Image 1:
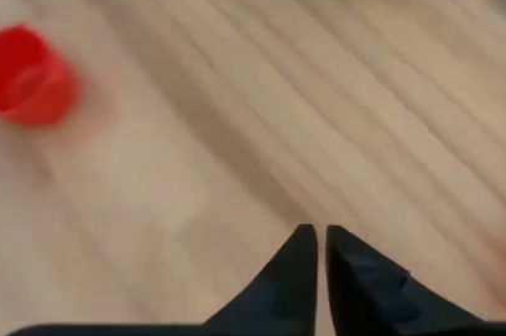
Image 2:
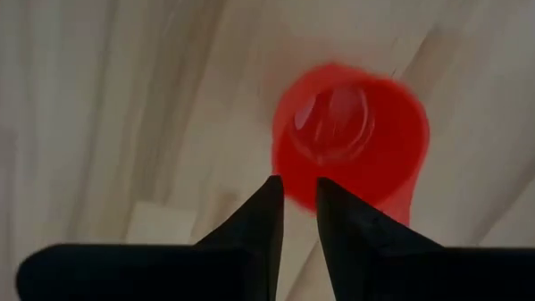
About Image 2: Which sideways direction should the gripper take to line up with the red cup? right
